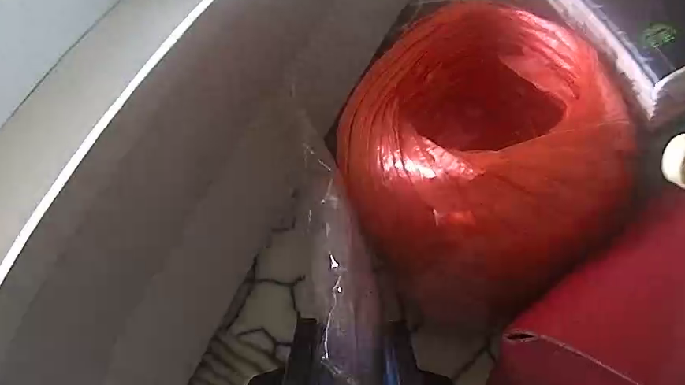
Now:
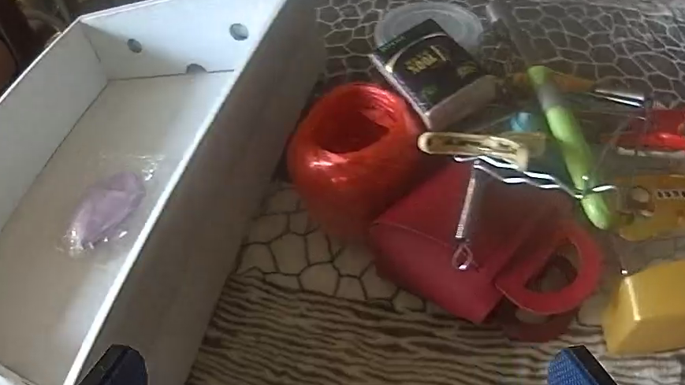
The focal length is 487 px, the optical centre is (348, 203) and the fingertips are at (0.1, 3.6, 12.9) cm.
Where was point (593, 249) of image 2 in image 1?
out of view
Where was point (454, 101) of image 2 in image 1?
out of view
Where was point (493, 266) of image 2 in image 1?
out of view
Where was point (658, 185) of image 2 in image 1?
out of view
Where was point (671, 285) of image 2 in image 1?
out of view
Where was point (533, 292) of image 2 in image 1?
out of view
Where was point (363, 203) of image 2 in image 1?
[495, 279]
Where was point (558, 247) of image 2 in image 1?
out of view
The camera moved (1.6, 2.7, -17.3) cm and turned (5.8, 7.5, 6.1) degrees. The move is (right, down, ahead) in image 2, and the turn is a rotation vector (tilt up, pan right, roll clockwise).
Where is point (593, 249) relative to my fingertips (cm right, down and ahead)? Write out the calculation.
Same point in image 1: out of view, so can't triangulate
Depth: about 25.9 cm
Right of the camera: about 14.4 cm
Down from the camera: about 2.7 cm
From the fingertips = (right, down, depth) - fingertips = (14.4, 2.7, 25.9) - (0.1, 3.6, 12.9) = (14.3, -0.9, 13.0) cm
Between the fingers? no
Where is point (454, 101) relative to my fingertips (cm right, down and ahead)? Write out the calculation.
Same point in image 1: out of view, so can't triangulate
Depth: about 29.2 cm
Right of the camera: about 6.6 cm
Down from the camera: about -6.3 cm
From the fingertips = (right, down, depth) - fingertips = (6.6, -6.3, 29.2) - (0.1, 3.6, 12.9) = (6.5, -9.9, 16.3) cm
Between the fingers? no
